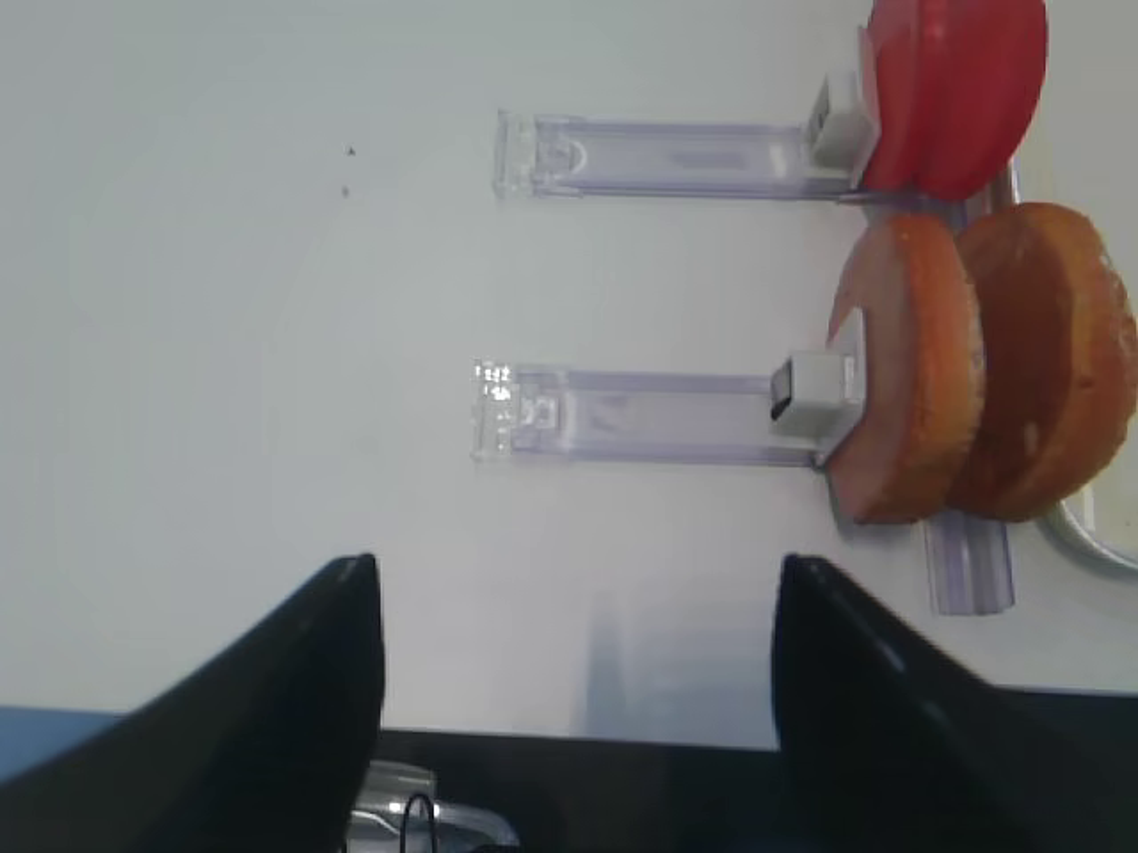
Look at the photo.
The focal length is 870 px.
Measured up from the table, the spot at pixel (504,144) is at 0 millimetres.
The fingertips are 188 millimetres off the table.
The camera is 311 millimetres above the table.
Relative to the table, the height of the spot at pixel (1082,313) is 97 millimetres.
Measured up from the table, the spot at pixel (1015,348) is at 73 millimetres.
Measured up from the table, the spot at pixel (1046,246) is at 91 millimetres.
